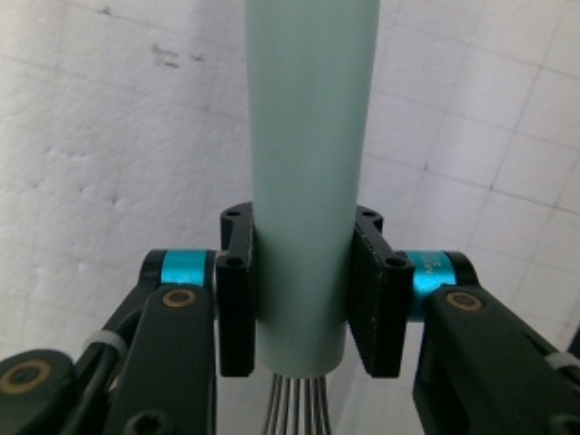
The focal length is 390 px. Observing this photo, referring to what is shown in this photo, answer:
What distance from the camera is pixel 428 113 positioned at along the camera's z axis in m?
0.127

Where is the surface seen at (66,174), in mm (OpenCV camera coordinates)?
(-72, -14, 121)

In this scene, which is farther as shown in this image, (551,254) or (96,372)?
(551,254)

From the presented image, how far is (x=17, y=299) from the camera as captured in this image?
130mm

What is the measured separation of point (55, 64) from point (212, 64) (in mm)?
48

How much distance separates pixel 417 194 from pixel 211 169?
0.224 feet

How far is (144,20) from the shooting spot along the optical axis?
11.3 centimetres

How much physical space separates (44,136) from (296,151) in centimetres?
9.7

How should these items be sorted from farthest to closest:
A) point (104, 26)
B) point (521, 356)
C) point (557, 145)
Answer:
point (557, 145)
point (104, 26)
point (521, 356)

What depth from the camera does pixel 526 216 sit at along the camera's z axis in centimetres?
13.9

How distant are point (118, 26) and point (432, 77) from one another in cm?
9.6

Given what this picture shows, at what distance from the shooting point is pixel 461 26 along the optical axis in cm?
12.2

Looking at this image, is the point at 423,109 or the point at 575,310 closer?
the point at 423,109

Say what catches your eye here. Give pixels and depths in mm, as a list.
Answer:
- whisk (310, 173): 65 mm

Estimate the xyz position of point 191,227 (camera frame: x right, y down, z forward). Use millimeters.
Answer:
(-33, 3, 129)

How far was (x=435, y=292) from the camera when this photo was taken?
7.2cm

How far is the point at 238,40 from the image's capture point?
0.383 ft

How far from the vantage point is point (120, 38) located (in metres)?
0.114
